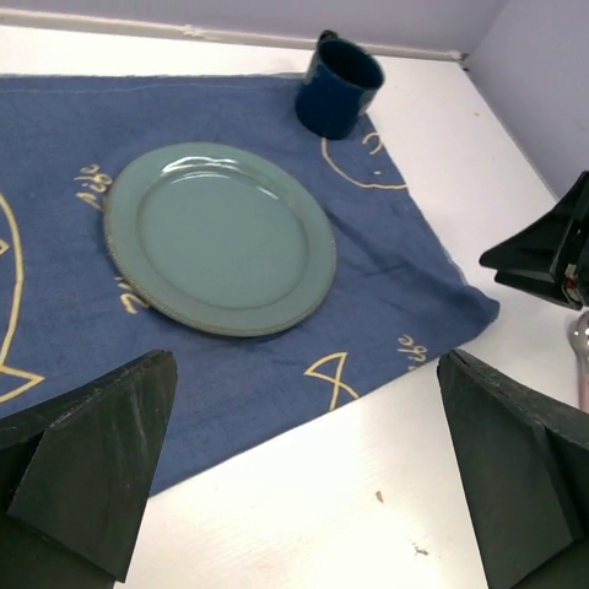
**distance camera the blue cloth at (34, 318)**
35.4 cm

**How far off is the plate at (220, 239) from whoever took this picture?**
45.6 cm

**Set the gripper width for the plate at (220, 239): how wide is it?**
21.8 cm

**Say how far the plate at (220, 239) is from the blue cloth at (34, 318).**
17.0 cm

